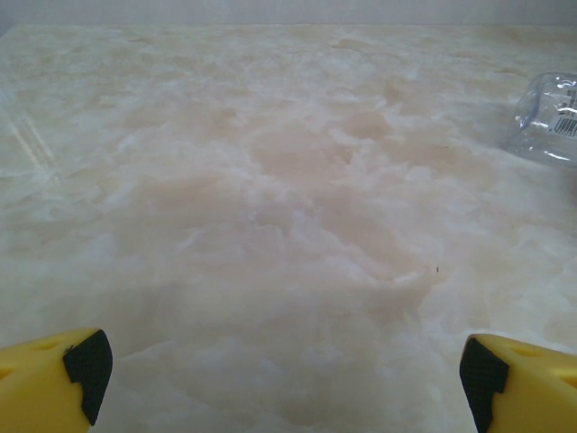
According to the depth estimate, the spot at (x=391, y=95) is thirty centimetres from the camera.
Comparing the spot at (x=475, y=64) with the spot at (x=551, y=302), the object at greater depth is the spot at (x=475, y=64).
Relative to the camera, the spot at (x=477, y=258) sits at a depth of nineteen centimetres.
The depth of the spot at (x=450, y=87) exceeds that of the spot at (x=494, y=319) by fourteen centimetres.
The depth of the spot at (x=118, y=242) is twenty centimetres.
